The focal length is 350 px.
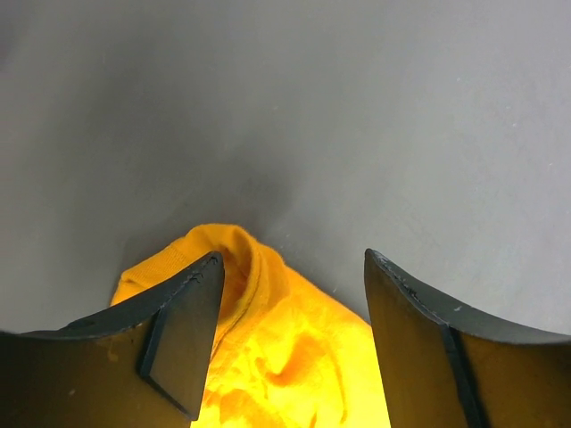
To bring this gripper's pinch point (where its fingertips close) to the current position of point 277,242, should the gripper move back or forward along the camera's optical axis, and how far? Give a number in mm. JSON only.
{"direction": "forward", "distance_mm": 37}

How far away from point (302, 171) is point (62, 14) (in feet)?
0.394

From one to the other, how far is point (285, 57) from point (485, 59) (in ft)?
0.470

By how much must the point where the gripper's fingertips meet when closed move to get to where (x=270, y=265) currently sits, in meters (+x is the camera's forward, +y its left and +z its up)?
(0.005, 0.009, -0.003)

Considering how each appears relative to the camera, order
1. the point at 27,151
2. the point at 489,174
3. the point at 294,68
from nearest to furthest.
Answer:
the point at 27,151
the point at 294,68
the point at 489,174

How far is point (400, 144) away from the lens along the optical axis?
0.684 feet

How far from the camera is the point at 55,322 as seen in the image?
0.149 m

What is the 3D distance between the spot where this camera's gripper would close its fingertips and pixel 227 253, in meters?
0.028

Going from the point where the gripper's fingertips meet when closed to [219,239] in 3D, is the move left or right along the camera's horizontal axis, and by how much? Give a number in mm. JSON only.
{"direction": "left", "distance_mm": 32}

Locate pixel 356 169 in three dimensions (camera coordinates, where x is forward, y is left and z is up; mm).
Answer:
(199, -38, 25)

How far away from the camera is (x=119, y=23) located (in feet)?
0.458

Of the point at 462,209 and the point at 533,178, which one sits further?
the point at 533,178

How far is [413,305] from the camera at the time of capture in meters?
0.086

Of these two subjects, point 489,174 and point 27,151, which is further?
point 489,174

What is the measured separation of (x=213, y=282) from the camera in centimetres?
12.9

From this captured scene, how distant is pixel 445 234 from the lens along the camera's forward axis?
23.8 cm

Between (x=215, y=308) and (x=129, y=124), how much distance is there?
0.281ft

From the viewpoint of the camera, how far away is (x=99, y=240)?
151 millimetres

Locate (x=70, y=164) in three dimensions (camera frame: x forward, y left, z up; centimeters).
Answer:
(14.1, 9.0, 2.1)

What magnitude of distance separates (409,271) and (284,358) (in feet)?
0.347

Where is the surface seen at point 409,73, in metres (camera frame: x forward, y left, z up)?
(0.202, -0.070, 0.082)

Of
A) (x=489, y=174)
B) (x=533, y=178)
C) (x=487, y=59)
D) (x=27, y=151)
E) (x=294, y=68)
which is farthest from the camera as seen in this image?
(x=533, y=178)

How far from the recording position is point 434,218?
0.758 ft

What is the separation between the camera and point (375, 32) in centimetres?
18.8

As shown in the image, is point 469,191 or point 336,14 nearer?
point 336,14

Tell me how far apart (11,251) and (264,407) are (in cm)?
13.7

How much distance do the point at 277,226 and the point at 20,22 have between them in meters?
0.133
